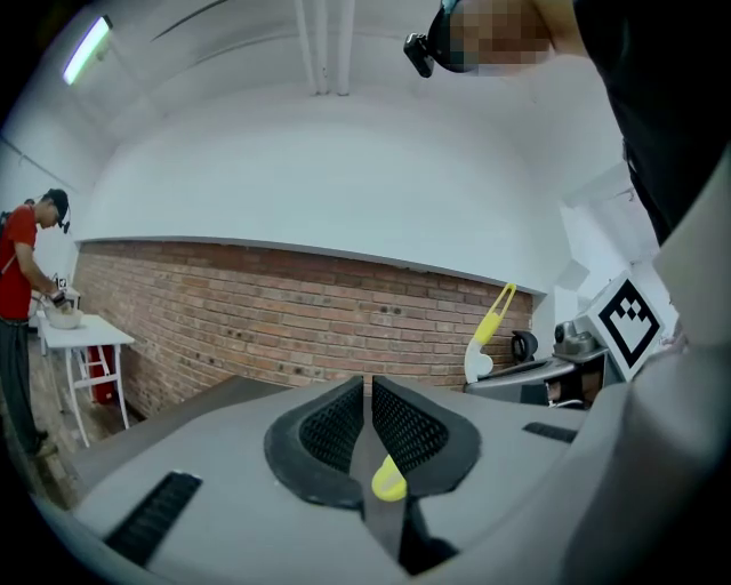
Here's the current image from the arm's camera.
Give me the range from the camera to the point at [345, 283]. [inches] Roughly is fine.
33 inches

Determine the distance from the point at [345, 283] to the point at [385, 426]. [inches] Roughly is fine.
31 inches

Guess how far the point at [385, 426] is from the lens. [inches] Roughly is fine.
3 inches

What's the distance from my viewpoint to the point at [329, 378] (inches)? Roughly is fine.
30 inches

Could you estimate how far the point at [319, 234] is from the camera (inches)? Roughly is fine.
28 inches

